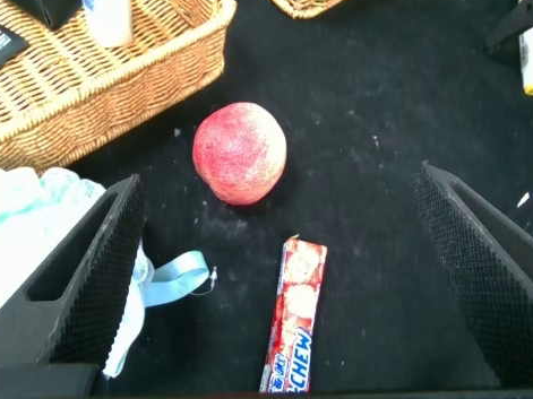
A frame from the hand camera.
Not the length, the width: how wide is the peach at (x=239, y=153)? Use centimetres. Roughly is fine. 6
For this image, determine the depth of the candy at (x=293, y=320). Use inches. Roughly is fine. 10
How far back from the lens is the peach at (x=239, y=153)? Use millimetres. 233
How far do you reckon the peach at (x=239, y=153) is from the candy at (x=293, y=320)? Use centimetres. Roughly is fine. 12
